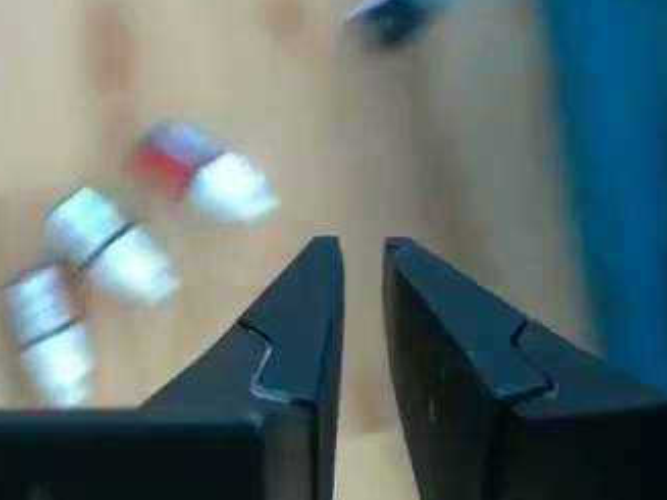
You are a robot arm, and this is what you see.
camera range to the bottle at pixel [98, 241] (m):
0.23
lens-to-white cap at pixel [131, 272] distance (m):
0.23
